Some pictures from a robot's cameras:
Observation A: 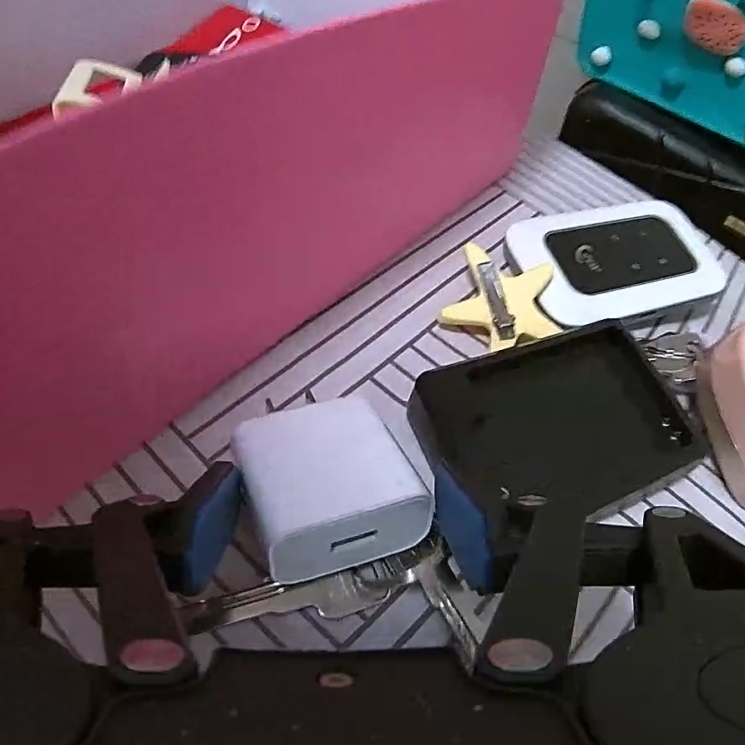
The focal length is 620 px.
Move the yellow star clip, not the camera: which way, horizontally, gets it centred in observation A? Left.
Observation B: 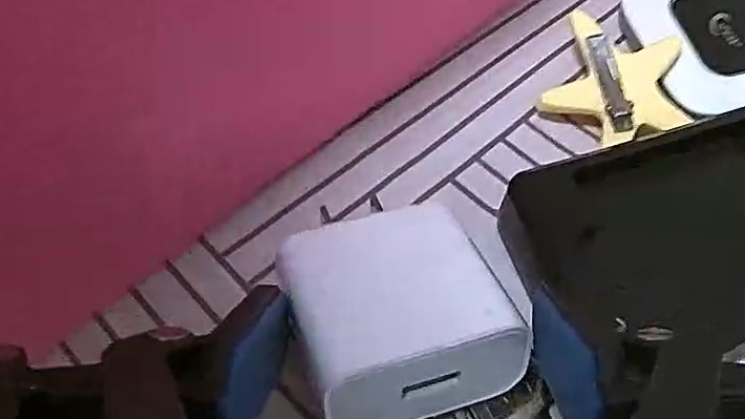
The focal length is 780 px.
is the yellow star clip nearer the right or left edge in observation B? Right.
